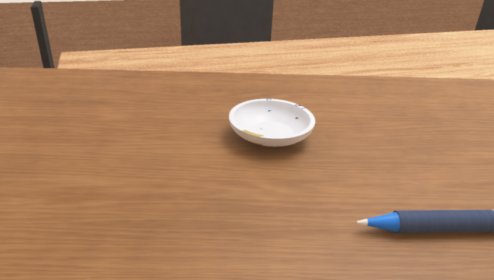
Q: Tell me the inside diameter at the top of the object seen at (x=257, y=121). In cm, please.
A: 7.3
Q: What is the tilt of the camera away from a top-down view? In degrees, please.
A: 60
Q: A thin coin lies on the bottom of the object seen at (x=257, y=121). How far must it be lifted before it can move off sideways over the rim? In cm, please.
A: 1.6
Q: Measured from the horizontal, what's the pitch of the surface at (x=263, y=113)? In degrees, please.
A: 38
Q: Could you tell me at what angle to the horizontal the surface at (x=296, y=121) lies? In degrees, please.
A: 37
